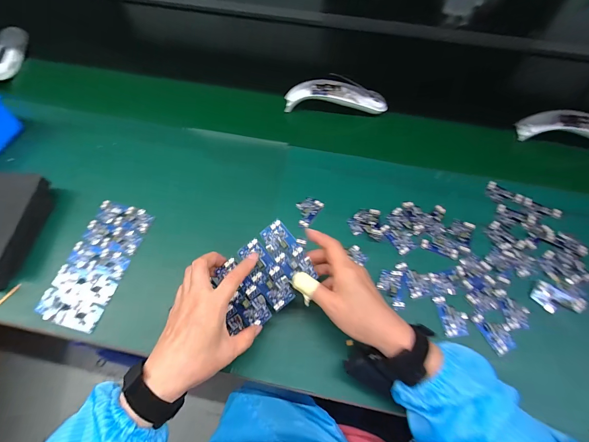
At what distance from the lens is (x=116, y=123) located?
59.7cm

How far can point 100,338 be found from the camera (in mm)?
405

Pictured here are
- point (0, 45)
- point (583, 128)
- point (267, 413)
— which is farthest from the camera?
point (0, 45)

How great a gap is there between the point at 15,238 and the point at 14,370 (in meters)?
1.05

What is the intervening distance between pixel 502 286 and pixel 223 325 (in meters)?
0.40

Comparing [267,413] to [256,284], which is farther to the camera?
[267,413]

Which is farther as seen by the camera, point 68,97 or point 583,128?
point 68,97

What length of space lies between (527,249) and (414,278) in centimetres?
19.2

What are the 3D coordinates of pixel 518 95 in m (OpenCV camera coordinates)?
(1.187, -0.667, 1.576)

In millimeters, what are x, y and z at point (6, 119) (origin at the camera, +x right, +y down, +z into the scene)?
(-519, -182, 530)

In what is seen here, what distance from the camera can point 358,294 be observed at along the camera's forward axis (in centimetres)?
31.5

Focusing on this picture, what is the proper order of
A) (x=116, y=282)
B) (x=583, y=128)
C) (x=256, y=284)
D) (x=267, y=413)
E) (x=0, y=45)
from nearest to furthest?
(x=256, y=284)
(x=116, y=282)
(x=267, y=413)
(x=583, y=128)
(x=0, y=45)

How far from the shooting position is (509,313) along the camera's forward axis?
1.381 ft

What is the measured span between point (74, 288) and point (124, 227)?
11.0 cm

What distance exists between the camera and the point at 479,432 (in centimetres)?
27.6

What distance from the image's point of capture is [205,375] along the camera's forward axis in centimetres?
29.0

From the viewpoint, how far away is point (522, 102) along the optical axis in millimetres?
1576

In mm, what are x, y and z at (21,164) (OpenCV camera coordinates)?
(-494, -101, 530)

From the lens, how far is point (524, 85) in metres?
1.51

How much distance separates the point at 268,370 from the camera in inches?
15.50

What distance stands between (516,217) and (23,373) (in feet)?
5.29

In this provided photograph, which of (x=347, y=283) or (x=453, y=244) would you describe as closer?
(x=347, y=283)

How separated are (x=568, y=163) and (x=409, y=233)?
65.7 cm
